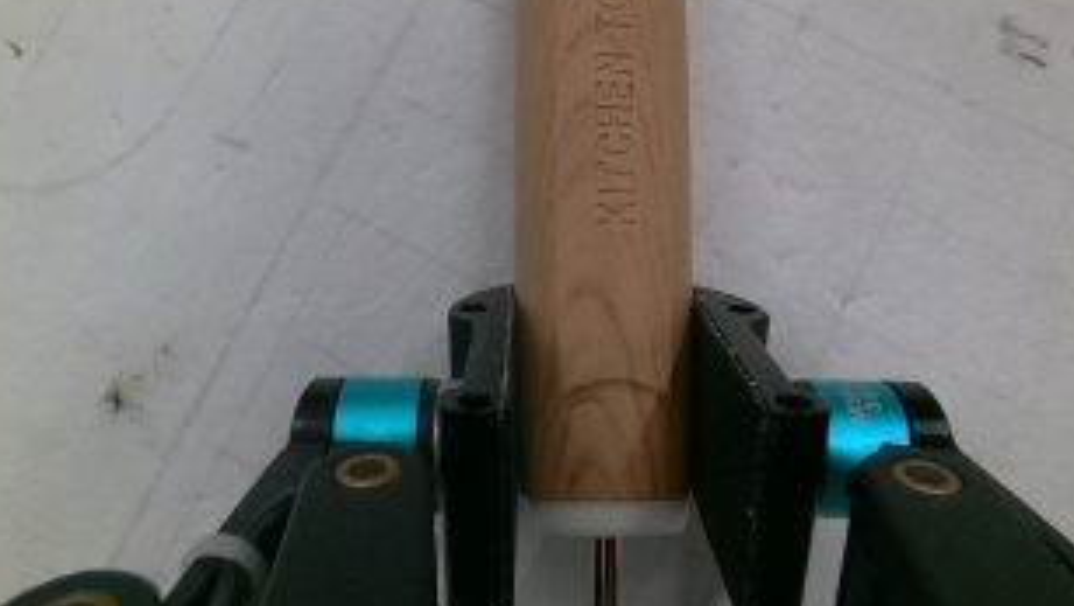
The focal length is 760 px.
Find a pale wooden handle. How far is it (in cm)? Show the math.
Pixel: (603, 281)
Endpoints: (519, 197), (687, 197)
Size in pixels = 687 - 519 = 168 px
Real size: about 2.0 cm
Distance = focal length * real size / size in pixels = 760 * 2.0 / 168 = 9.0 cm
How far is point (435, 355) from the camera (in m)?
0.114
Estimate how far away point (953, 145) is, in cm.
11.6
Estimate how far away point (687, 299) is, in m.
0.088
